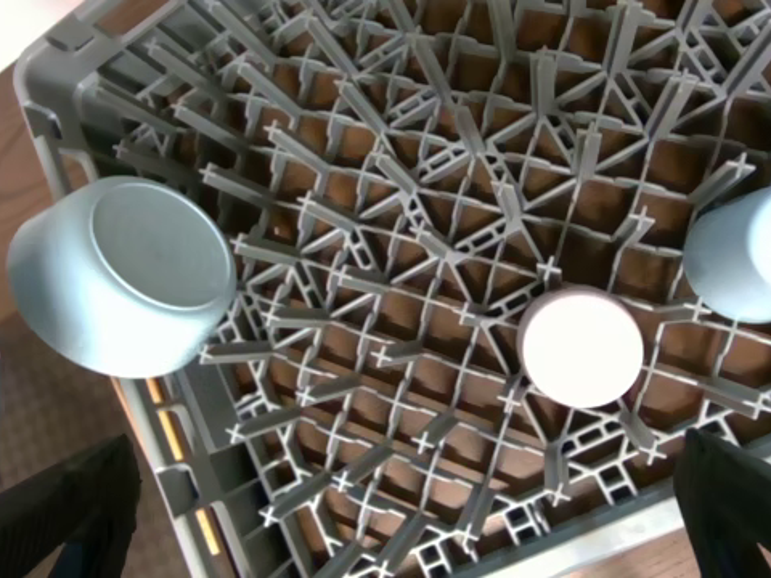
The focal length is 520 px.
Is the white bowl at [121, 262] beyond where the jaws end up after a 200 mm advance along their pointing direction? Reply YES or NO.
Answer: NO.
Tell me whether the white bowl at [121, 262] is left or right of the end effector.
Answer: left
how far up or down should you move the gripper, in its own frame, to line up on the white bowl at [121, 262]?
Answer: 27 mm down.
